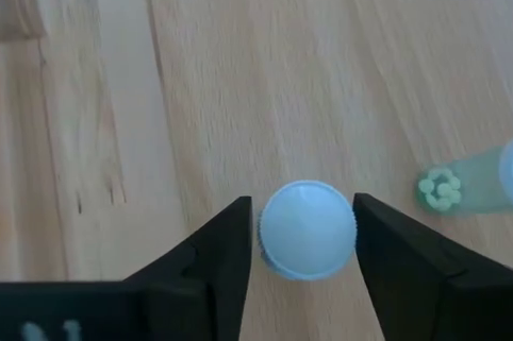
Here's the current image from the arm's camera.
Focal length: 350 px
[request] Can I get the width of the white-capped bottle at (308, 228)? Reply in plain English.
[reply] The span of the white-capped bottle at (308, 228) from edge to edge is 2.6 cm.
